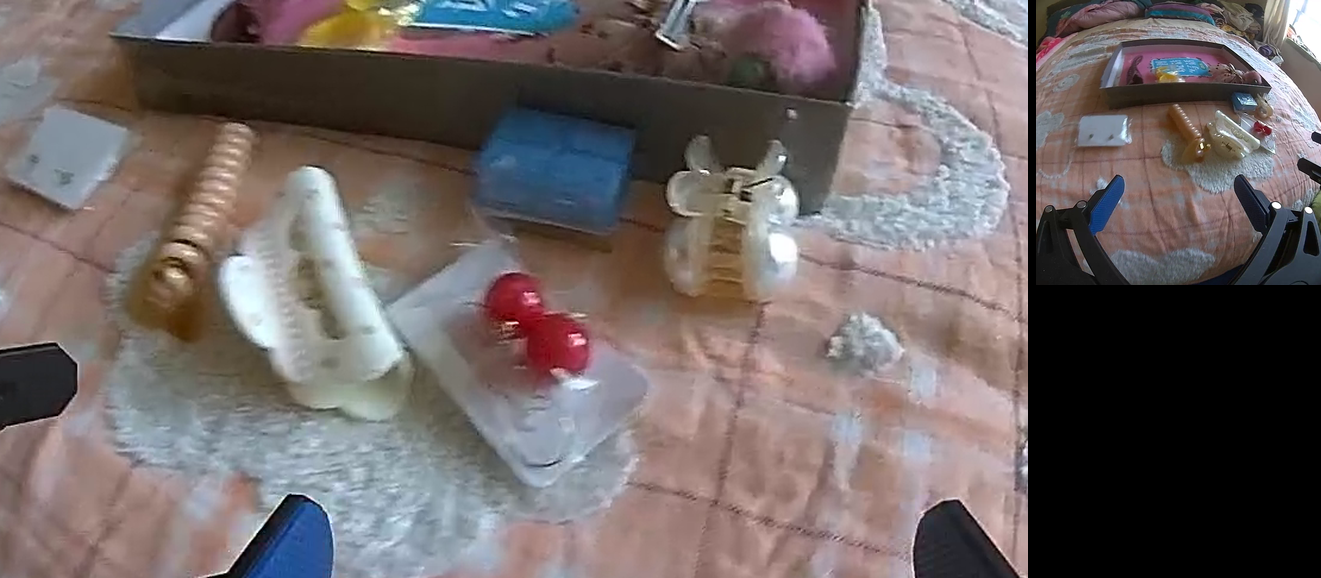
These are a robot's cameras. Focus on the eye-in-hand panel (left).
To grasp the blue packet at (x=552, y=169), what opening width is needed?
45 mm
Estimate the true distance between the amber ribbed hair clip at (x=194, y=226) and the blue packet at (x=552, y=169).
116 mm
